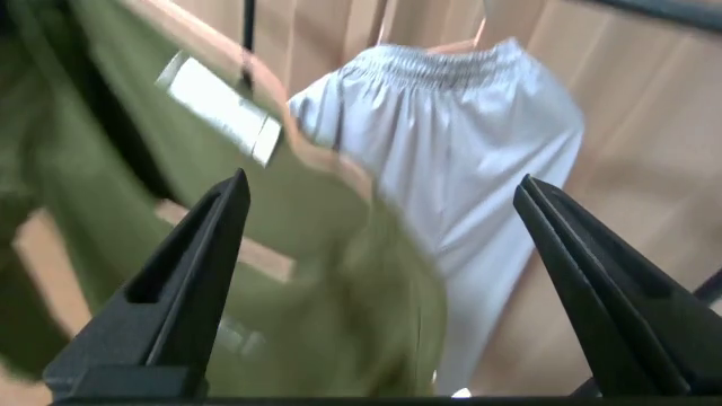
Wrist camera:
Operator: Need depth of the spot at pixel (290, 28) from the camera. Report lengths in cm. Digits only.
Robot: 84.1
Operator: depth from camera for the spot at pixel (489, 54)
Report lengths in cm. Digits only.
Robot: 41.0
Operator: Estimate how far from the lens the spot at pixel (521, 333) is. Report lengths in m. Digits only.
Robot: 0.964
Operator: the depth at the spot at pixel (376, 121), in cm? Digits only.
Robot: 40.8
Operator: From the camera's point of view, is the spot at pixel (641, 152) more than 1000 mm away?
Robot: nope
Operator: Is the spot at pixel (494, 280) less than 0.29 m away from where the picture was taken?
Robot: nope
